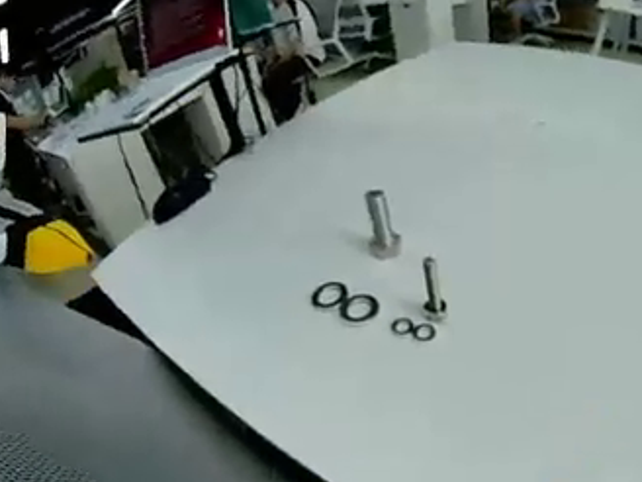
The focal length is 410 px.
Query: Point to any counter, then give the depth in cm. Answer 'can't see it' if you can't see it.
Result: <617, 234>, 34.1 centimetres
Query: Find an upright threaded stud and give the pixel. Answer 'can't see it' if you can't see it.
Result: <433, 283>
